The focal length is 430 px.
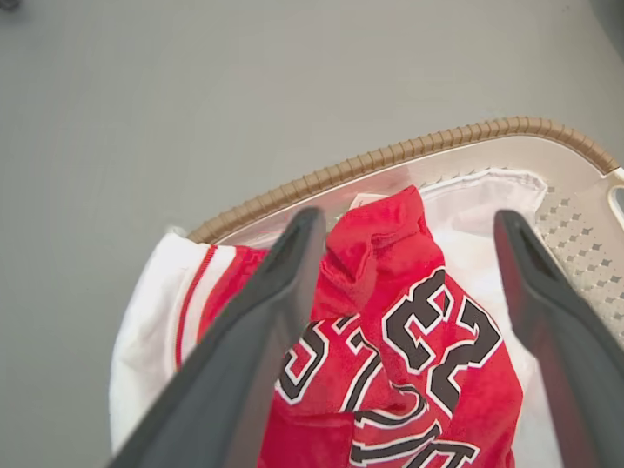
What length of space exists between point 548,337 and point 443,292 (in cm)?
21.0

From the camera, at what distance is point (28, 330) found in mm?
391

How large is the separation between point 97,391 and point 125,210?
0.155 meters

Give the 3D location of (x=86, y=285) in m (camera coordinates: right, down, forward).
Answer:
(-0.189, 0.044, 0.401)

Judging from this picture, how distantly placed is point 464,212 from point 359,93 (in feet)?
0.665

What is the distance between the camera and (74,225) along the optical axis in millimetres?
419

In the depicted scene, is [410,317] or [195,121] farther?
[195,121]

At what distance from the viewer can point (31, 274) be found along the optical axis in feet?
1.330

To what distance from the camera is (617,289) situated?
0.865 ft

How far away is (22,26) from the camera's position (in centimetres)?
49.0

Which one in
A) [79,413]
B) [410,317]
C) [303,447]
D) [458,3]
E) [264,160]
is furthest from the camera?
[458,3]

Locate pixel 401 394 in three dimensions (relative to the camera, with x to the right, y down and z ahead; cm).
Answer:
(5.0, 9.0, 23.2)

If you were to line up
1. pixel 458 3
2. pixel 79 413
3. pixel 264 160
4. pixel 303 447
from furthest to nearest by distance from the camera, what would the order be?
1. pixel 458 3
2. pixel 264 160
3. pixel 79 413
4. pixel 303 447

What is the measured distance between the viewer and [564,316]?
0.253 ft

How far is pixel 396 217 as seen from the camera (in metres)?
0.266

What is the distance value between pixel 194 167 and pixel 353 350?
0.271 m

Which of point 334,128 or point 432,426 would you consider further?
point 334,128

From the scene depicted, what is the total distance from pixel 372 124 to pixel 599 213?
0.251 m

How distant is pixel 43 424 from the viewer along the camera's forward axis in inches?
14.43

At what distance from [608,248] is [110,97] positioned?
0.472m

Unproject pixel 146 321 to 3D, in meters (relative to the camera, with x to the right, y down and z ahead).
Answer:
(-0.077, 0.042, 0.220)

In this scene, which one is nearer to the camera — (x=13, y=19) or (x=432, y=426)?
(x=432, y=426)

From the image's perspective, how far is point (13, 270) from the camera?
16.02 inches
